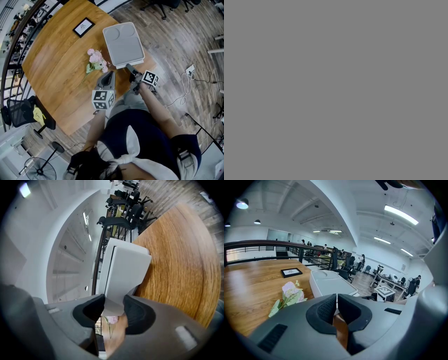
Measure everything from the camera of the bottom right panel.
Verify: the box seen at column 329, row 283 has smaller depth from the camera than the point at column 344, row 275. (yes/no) Yes.
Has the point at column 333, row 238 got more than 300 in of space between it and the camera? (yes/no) No.
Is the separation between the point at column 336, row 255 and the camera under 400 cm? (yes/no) Yes.
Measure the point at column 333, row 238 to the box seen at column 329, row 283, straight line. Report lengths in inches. Approximately 225.6 in.
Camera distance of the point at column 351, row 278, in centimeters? Approximately 254.6 cm.
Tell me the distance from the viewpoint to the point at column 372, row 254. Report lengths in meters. Approximately 4.073 m.
